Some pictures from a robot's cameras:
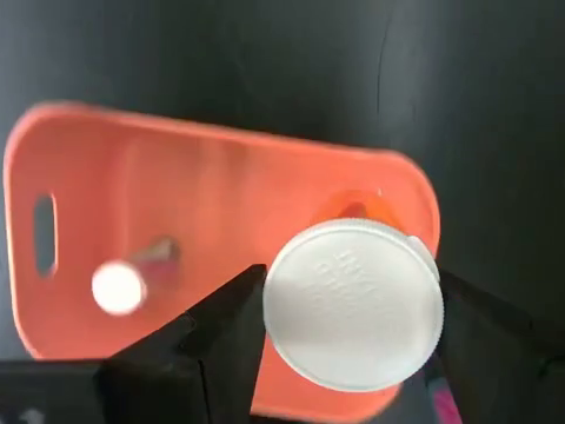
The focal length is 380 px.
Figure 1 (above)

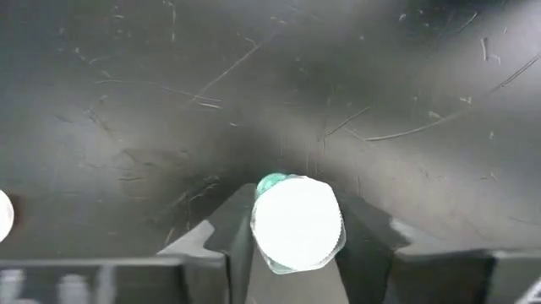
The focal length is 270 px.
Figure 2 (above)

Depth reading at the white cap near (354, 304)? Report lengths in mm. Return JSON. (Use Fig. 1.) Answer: {"estimate_mm": 104}
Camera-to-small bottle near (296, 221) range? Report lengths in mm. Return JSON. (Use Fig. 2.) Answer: {"estimate_mm": 78}
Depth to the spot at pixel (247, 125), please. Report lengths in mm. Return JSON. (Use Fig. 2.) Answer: {"estimate_mm": 147}
